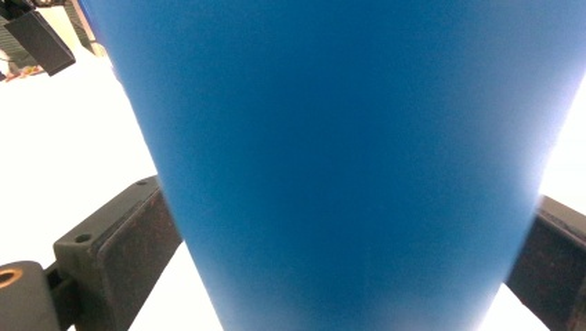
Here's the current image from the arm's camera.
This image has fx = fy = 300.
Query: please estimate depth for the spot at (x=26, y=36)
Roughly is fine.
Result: 0.22 m.
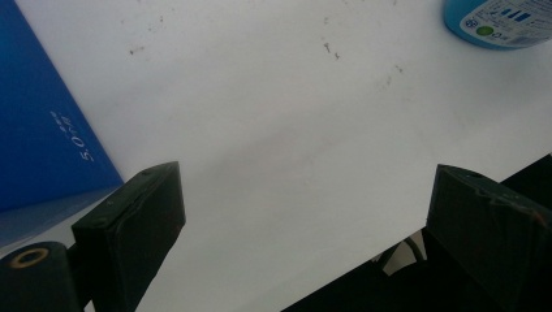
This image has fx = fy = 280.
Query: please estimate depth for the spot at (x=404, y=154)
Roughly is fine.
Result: 0.23 m.
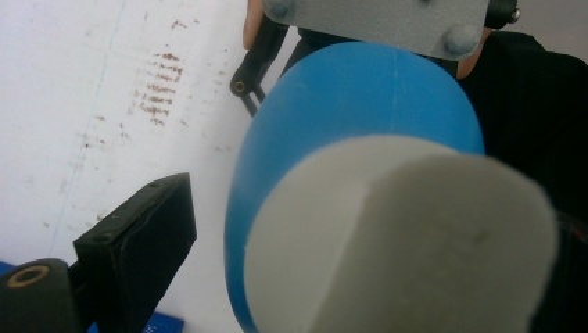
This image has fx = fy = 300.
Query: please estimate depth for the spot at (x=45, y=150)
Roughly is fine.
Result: 0.31 m.
